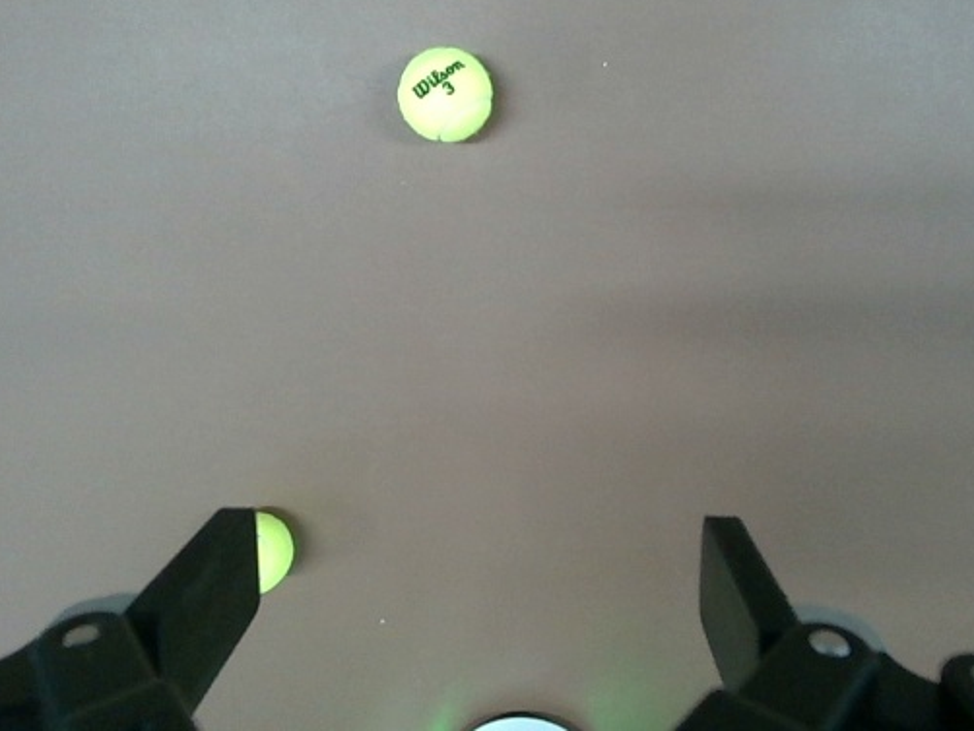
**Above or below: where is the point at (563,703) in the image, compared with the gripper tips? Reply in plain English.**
The point at (563,703) appears below the gripper tips in the image.

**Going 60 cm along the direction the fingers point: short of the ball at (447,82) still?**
Nope.

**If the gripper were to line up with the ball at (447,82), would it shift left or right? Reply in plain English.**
To line up with the ball at (447,82), the gripper must shift left.

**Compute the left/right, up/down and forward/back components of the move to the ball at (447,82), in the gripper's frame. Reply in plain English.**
The TCP reaches the ball at (447,82) after a tool-frame translation of 4.7 cm left, 16.4 cm up and 37.9 cm forward.

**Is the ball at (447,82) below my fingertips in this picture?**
Nope.

